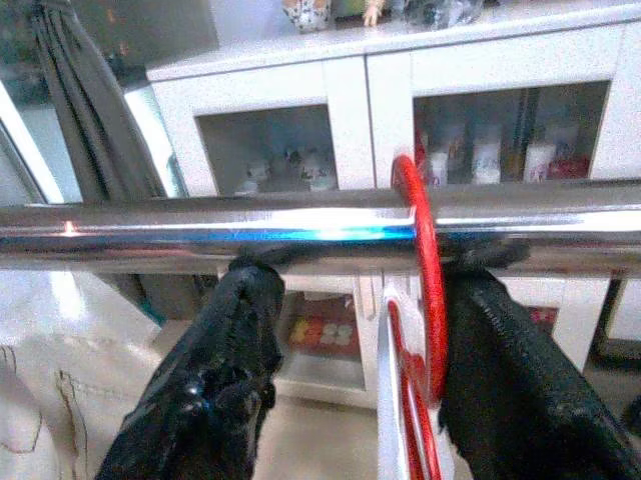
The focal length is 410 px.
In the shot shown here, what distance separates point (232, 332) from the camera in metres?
0.072

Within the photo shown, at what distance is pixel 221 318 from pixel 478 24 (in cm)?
53.0

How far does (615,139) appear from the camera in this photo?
1.648ft

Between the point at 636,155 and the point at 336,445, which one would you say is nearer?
the point at 636,155

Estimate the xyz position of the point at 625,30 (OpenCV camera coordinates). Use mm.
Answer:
(326, -219, 433)

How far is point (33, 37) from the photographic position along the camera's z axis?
94.0 cm

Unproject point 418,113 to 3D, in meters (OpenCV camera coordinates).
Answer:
(0.138, -0.172, 0.572)

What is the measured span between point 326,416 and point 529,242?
3.266 ft

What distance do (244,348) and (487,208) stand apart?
5.9 cm

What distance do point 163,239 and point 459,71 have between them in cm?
49.3

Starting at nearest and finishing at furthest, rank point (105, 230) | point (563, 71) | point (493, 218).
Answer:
point (493, 218) → point (105, 230) → point (563, 71)

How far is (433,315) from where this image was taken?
8.0 cm

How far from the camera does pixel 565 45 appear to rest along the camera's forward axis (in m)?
0.454

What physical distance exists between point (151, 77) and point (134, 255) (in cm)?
61.3

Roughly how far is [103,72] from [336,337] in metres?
0.876

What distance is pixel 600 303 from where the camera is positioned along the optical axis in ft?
2.135

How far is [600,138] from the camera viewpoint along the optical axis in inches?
19.90

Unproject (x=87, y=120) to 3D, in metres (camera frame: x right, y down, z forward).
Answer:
(-0.554, -0.273, 0.960)

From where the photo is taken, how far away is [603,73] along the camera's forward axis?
18.09 inches

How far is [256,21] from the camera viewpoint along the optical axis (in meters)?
0.954

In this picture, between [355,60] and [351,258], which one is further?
[355,60]

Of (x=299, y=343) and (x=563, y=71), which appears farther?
(x=299, y=343)

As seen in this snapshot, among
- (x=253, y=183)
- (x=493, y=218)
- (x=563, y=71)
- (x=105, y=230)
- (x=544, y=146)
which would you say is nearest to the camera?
(x=493, y=218)
